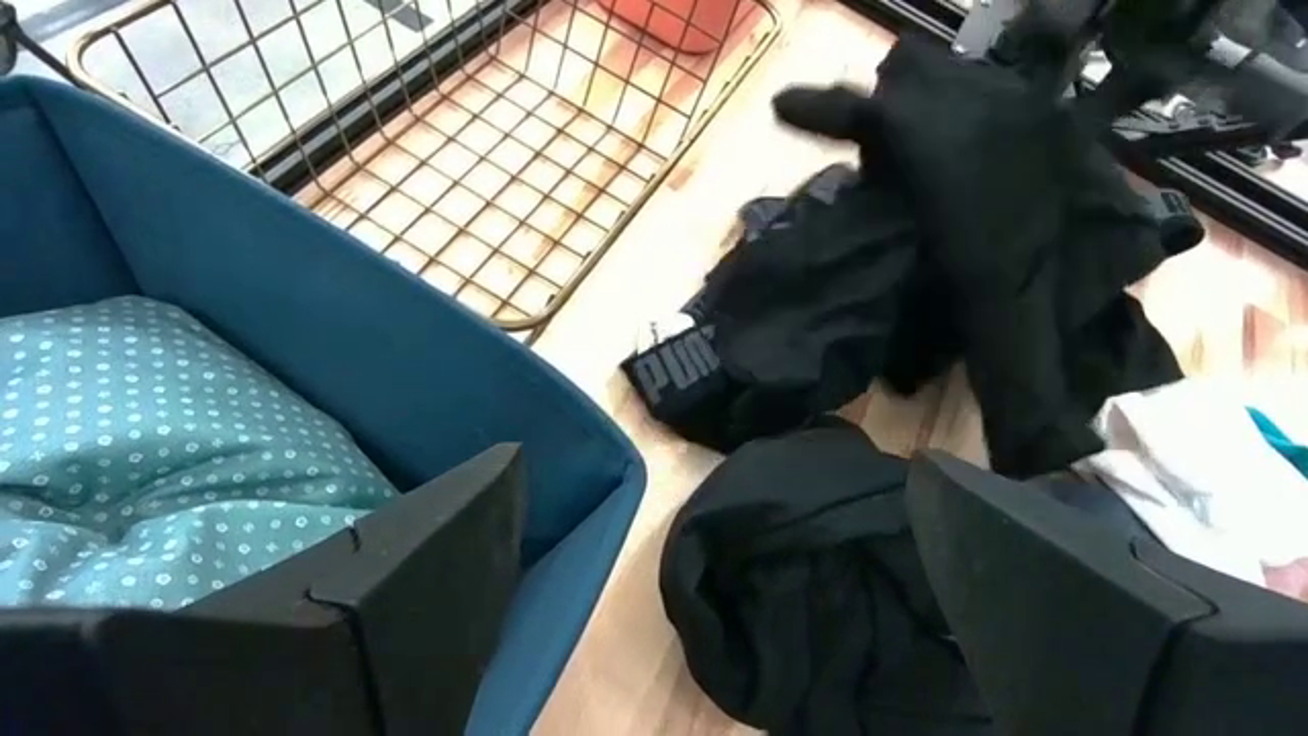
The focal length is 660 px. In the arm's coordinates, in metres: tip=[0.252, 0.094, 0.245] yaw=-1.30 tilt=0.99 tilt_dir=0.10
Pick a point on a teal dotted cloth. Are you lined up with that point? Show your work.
Teal dotted cloth: pixel (166, 409)
Where the gripper would land if lowered vertically: (553, 714)
Offset right in the picture ≈ -0.162 m
Offset up in the picture ≈ 0.081 m
Picture right, in the arm's axes = (cos(yaw), sin(yaw)) = (cos(-1.30), sin(-1.30)) = (0.267, -0.964)
Picture up, in the arm's axes = (-sin(yaw), cos(yaw)) = (0.964, 0.267)
Move = offset right × picture right + offset up × picture up = -0.162 × (0.267, -0.964) + 0.081 × (0.964, 0.267) = (0.035, 0.178) m
Goal = tip + move = (0.252, 0.094) + (0.035, 0.178) = (0.287, 0.272) m
Length of the move = √(0.035² + 0.178²) = 0.181 m
Lined up (within 0.02 m)? 0.181 ≥ 0.02, so no
